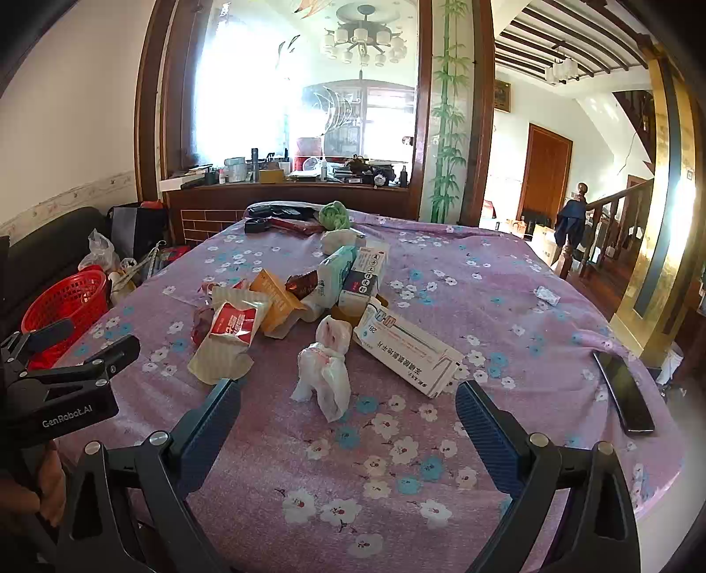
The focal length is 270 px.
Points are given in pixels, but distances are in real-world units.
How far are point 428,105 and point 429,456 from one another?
1.06 meters

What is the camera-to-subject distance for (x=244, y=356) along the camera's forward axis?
0.794 feet

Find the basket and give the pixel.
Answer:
(66, 303)

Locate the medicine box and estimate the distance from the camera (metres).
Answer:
(408, 353), 0.261 metres

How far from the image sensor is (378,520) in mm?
134

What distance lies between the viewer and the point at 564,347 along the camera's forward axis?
0.994 feet

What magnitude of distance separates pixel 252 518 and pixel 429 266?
0.50 meters

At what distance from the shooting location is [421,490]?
0.16 meters

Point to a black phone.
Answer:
[625,392]

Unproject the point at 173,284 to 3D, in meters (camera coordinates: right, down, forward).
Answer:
(-0.300, -0.033, 0.395)

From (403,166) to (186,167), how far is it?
1.15 m

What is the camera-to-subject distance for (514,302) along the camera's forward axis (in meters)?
0.41

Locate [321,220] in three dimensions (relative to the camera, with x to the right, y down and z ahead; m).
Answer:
(-0.070, -0.217, 0.679)

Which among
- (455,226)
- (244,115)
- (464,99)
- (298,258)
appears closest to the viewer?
(298,258)

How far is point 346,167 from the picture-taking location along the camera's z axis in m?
0.97

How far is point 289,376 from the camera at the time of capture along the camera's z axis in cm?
25.7

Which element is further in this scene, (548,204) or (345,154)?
(548,204)

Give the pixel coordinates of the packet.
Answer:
[232,331]

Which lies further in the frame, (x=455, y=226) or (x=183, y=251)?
(x=183, y=251)

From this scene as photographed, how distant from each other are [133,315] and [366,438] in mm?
363

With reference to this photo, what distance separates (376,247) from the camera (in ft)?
1.14

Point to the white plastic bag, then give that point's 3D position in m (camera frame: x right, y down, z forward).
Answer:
(324, 375), at (-0.018, 0.056, 0.208)
